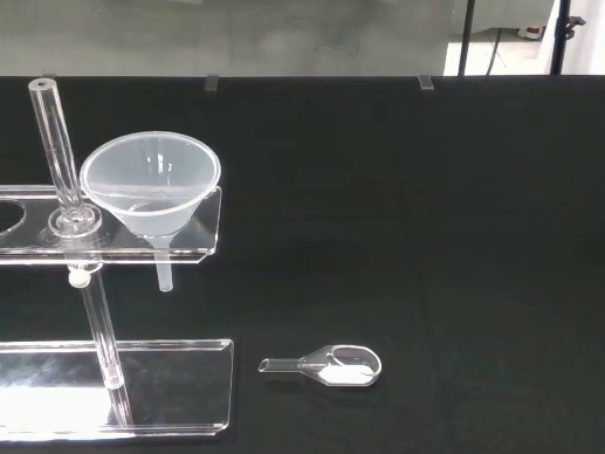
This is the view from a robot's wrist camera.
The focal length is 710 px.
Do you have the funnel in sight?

yep

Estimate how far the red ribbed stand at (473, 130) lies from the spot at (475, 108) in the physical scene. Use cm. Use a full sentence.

No red ribbed stand in view, so I can't say.

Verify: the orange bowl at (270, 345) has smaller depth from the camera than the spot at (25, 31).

The camera can't see the orange bowl from here.

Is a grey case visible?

nope

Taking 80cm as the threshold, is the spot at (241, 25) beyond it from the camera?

yep

